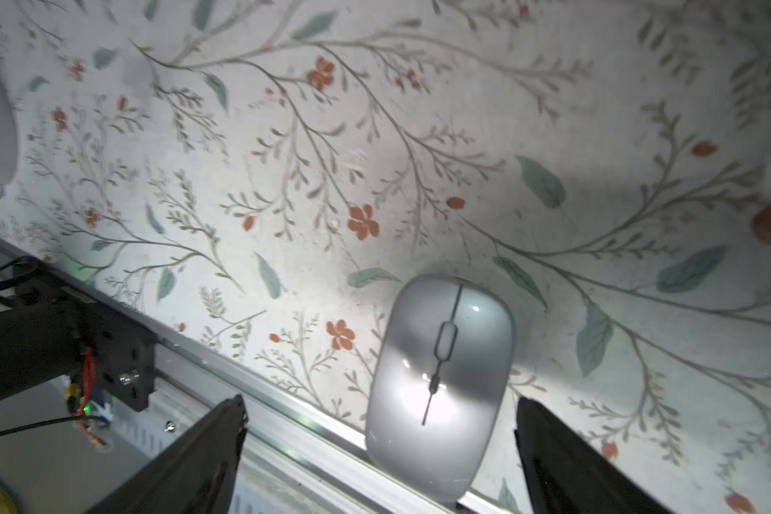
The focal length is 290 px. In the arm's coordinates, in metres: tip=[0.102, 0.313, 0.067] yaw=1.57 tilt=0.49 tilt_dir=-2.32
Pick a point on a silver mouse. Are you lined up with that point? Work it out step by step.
Silver mouse: pixel (444, 363)
Spot straight below the gripper: (414, 363)
Gap right in the image ≈ 0.013 m
Gap up in the image ≈ 0.002 m
Image right, in the arm's axes = (cos(yaw), sin(yaw)) = (cos(1.57), sin(1.57)) = (0.001, 1.000)
Image up, in the arm's axes = (-sin(yaw), cos(yaw)) = (-1.000, 0.001)
Move = gap right · image right + gap up · image up = 0.013 · (0.001, 1.000) + 0.002 · (-1.000, 0.001) = (-0.002, 0.013) m
Goal = tip + move = (0.102, 0.313) + (-0.002, 0.013) = (0.100, 0.326) m
Length of the move = √((-0.002)² + 0.013²) = 0.013 m
Lined up (within 0.02 m)? 0.013 < 0.02, so yes
